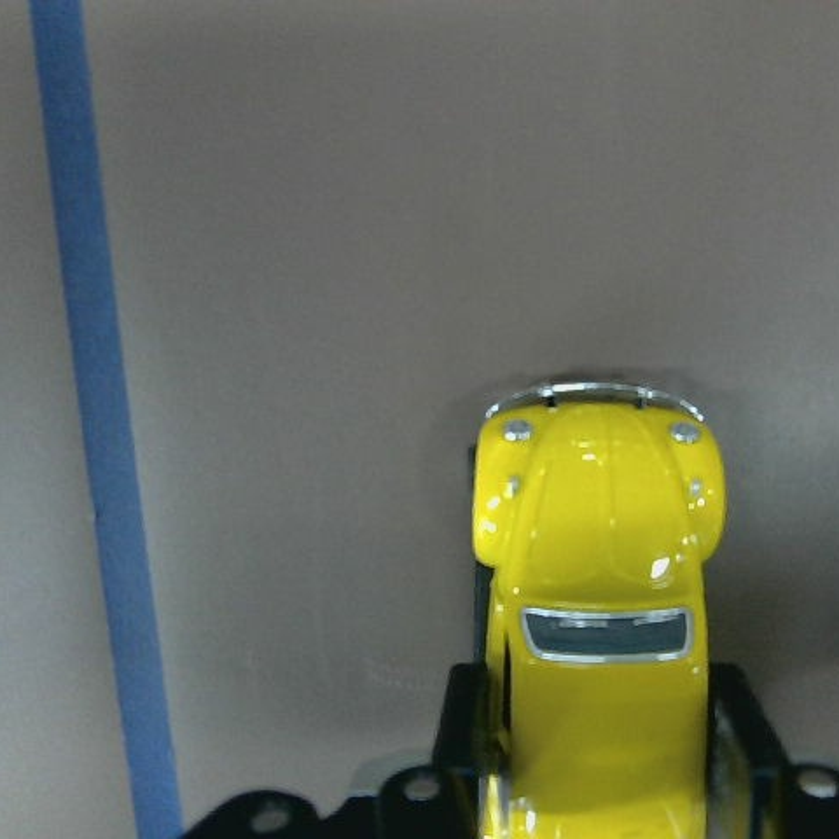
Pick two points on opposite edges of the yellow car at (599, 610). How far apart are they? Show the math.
Actual size ≈ 3.9 cm
Edges: (488, 610), (705, 610)
Apparent size = 705 − 488 = 217 px
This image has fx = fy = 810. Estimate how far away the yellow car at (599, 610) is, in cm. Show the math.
Distance = focal length × actual size ÷ apparent size = 810 × 3.9 ÷ 217 = 14.6 cm
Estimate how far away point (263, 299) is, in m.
0.161
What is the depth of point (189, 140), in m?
0.158
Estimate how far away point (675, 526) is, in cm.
14.4
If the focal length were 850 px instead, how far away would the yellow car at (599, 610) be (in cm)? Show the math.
Distance = focal length × actual size ÷ apparent size = 850 × 3.9 ÷ 217 = 15.3 cm
